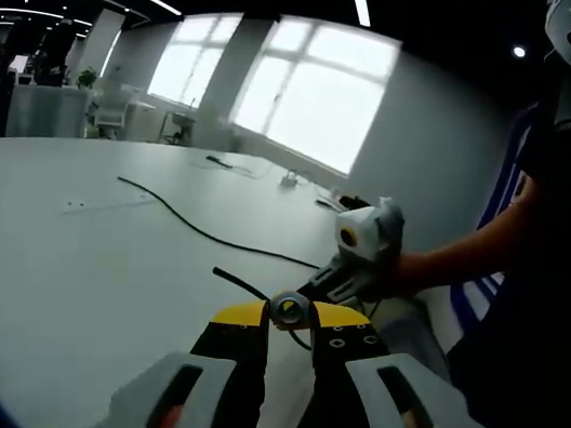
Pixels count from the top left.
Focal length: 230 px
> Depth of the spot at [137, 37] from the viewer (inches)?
It's about 149.9 in away.
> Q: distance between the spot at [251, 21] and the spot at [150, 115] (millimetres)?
My estimate is 2193 mm.
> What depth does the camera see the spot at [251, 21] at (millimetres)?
I'd say 2620 mm.
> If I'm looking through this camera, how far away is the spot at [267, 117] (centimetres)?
279.6 cm.
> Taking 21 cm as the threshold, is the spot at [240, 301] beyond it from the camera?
yes
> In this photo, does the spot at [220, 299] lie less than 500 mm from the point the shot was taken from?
yes
